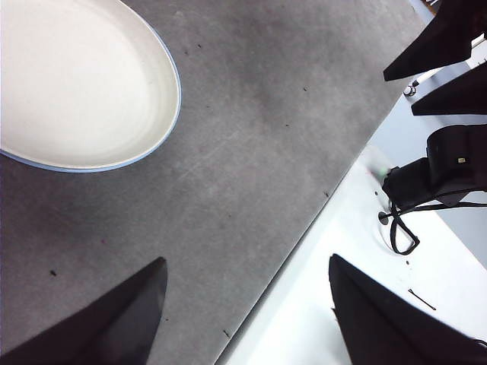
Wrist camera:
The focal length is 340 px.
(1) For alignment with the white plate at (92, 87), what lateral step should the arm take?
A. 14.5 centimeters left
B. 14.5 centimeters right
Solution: A
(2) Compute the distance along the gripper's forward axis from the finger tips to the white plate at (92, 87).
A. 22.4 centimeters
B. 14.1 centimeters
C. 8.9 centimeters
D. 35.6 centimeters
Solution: A
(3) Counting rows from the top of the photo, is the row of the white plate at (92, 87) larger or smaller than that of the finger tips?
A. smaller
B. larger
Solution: A
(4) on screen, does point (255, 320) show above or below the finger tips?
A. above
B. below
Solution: B
